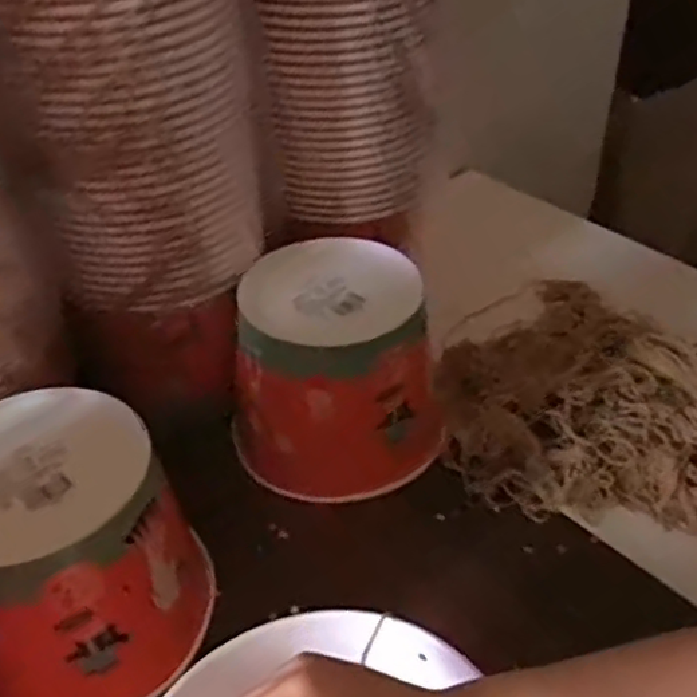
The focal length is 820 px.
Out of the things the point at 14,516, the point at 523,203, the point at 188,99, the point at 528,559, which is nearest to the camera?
the point at 14,516

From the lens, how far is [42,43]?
0.45 m

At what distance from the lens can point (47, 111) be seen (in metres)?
0.48

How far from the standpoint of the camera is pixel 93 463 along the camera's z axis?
47.1 centimetres

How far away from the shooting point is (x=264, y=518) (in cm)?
59.0

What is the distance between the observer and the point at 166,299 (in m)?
0.57

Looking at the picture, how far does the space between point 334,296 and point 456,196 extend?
0.52 metres

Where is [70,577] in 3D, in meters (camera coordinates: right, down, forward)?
(-0.143, 0.118, 0.425)

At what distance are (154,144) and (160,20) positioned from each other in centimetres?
6.9

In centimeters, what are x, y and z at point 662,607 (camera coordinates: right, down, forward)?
(21.0, 17.3, 53.6)

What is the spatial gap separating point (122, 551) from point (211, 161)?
24.9cm

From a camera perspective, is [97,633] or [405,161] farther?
[405,161]

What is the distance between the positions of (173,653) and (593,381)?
34.6 centimetres

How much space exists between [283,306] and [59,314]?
14.8cm

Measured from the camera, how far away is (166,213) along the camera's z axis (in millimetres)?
526

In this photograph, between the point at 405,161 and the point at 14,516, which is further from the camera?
the point at 405,161

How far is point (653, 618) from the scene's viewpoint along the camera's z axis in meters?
0.53

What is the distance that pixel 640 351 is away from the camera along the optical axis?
2.038ft

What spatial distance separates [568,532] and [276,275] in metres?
0.28

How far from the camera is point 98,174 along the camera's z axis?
0.51 m

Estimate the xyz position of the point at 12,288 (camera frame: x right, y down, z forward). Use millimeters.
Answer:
(-203, -36, 505)

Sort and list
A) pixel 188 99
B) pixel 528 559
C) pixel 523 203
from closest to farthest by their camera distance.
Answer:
pixel 188 99
pixel 528 559
pixel 523 203

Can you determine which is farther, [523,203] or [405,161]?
[523,203]
